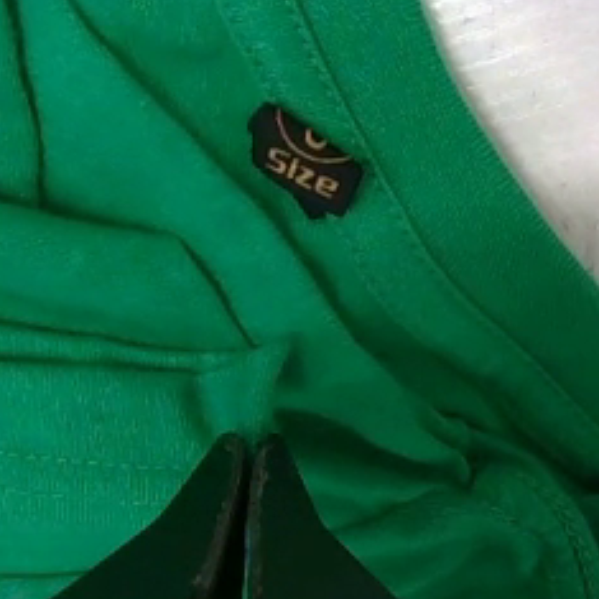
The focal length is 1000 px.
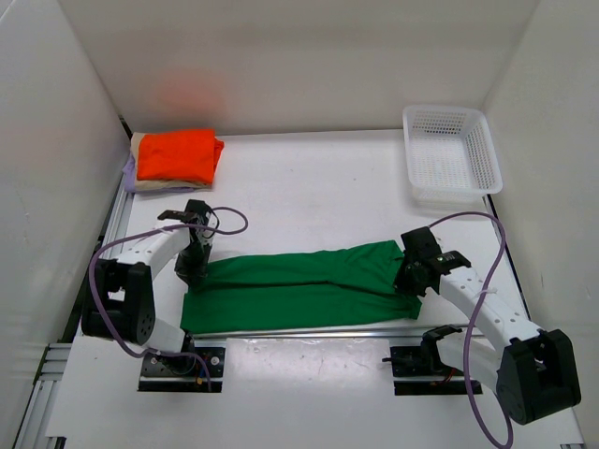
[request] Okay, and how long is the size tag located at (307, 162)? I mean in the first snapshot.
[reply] Approximately 1.8 centimeters.
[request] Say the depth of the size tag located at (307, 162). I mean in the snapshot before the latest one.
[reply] Approximately 13.9 centimeters.
